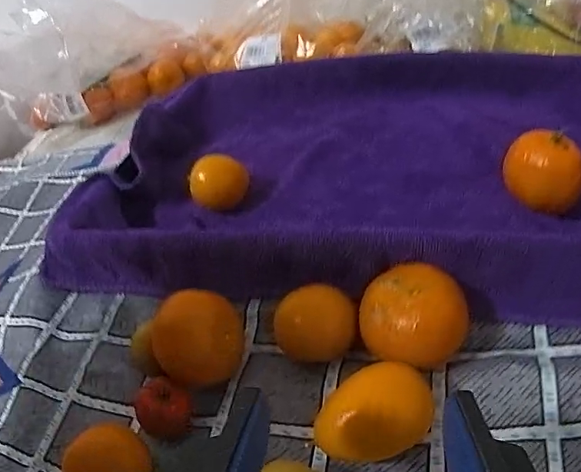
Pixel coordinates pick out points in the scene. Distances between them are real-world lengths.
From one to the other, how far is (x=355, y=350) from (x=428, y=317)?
0.040 m

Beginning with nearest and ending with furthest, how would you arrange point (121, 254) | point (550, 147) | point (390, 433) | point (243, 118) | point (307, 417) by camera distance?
1. point (390, 433)
2. point (307, 417)
3. point (550, 147)
4. point (121, 254)
5. point (243, 118)

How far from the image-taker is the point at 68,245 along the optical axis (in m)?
0.250

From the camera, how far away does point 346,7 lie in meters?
0.409

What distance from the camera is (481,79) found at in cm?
31.0

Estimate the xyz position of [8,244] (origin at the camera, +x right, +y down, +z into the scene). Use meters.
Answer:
(-0.234, 0.002, 0.342)

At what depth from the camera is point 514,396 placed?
0.153 m

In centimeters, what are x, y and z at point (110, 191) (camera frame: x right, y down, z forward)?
(-11.3, -2.9, 28.1)

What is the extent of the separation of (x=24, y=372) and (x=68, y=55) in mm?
287

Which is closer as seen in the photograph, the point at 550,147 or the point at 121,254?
the point at 550,147

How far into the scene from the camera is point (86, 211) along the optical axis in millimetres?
265

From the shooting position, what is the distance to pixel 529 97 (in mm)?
297

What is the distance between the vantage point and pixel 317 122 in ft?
1.122

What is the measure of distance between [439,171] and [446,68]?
0.349 feet

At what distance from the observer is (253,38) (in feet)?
1.433

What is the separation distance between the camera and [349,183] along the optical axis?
0.895 feet

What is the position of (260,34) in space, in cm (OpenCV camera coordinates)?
(-3.4, -19.9, 43.8)

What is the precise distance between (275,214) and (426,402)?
15.0 centimetres

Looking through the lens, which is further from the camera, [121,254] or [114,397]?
[121,254]

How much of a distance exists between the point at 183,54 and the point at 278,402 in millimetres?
431

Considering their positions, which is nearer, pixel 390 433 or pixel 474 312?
pixel 390 433

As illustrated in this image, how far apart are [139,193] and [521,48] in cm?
30.3

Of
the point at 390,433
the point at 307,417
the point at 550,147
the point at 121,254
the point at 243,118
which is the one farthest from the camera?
the point at 243,118
